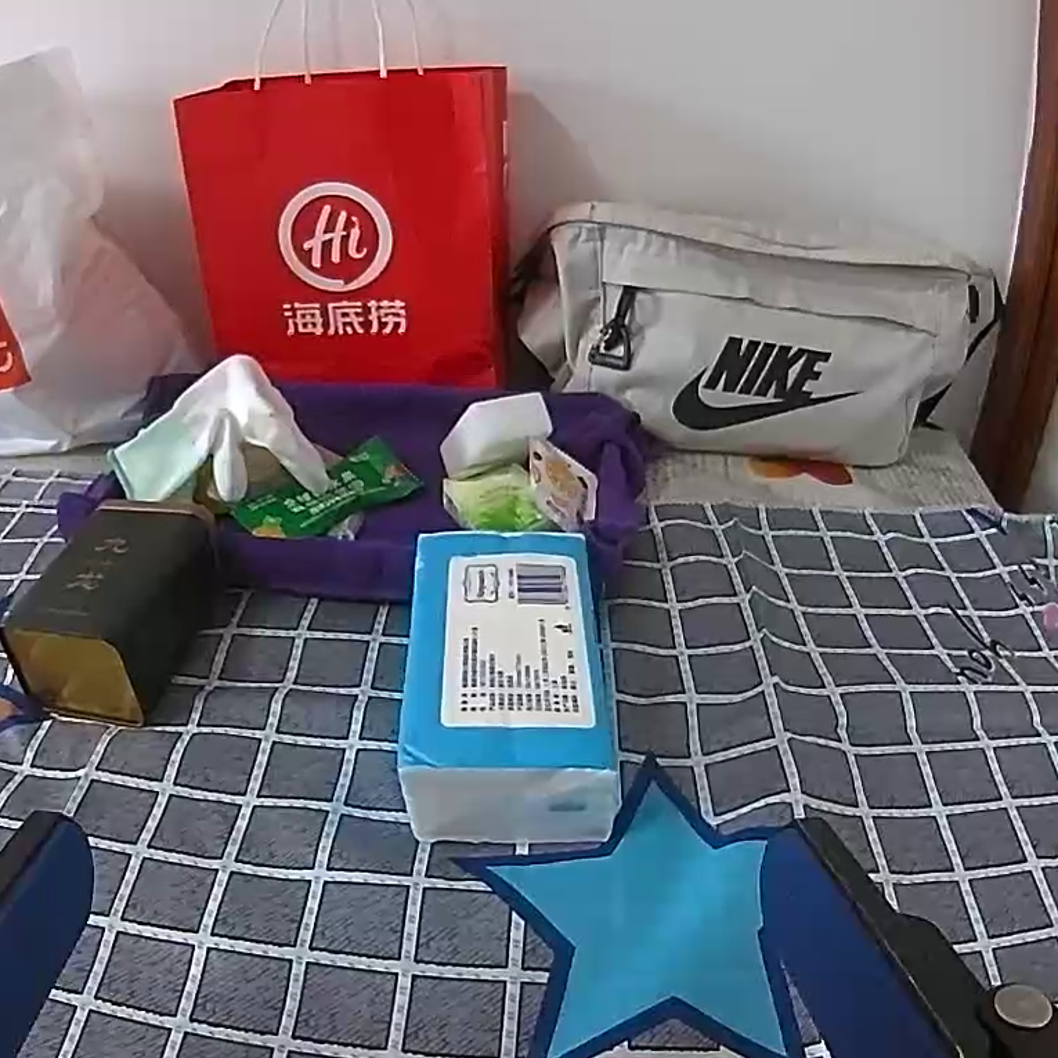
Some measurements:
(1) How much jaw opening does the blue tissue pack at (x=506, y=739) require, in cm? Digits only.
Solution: 8.9
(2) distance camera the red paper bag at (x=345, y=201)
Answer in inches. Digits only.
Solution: 22.4
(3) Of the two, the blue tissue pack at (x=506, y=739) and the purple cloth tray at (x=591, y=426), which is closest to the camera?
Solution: blue tissue pack
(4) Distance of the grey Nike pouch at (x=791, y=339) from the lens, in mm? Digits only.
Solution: 565
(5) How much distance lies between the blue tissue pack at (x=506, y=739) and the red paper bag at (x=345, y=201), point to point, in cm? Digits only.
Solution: 41.7
